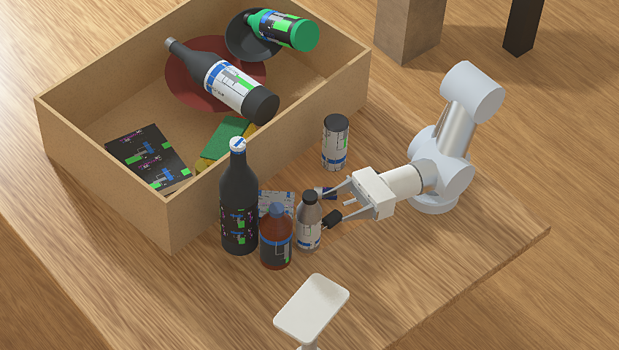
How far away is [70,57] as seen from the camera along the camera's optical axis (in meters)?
2.631

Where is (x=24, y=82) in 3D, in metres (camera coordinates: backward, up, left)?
(-2.576, 0.212, 0.650)

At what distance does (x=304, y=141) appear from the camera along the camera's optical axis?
2.438 m

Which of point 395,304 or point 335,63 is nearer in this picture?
point 395,304

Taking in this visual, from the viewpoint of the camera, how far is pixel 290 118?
233.1 cm

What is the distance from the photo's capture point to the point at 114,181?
226.1 centimetres

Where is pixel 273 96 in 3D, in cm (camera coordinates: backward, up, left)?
(-233.2, 16.2, 7.5)

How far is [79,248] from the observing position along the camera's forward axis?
2.277 m

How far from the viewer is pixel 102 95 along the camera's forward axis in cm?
247.0

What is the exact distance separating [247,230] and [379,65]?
1.721 m

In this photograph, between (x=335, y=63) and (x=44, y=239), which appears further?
(x=335, y=63)

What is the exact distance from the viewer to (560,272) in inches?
129.79

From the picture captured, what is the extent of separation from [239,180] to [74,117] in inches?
19.99

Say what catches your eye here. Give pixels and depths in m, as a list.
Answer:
- bottle (276,238): 2.177 m

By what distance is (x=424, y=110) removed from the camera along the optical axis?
3.703 meters

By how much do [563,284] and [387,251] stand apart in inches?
44.90

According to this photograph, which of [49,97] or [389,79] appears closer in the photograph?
[49,97]

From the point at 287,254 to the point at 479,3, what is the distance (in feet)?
6.849
